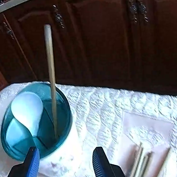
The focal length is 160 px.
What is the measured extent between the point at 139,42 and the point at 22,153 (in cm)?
74.6

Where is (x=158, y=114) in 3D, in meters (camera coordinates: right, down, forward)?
(0.129, 0.043, 0.274)

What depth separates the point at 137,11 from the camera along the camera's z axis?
673 millimetres

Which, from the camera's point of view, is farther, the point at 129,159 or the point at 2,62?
the point at 2,62

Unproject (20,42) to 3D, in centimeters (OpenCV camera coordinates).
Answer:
(-44.2, -32.1, 98.8)

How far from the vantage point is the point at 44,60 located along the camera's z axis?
3.426 feet

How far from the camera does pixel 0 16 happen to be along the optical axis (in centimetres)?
87.7

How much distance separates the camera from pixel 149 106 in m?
0.285

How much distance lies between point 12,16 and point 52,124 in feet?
2.988

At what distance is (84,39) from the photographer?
0.859 m

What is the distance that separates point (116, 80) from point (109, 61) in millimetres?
136

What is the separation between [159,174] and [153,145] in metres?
0.056

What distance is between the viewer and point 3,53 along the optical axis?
1.102 meters

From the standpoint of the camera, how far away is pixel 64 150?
0.669 feet

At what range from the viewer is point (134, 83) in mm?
960

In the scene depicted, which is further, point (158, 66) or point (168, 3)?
point (158, 66)
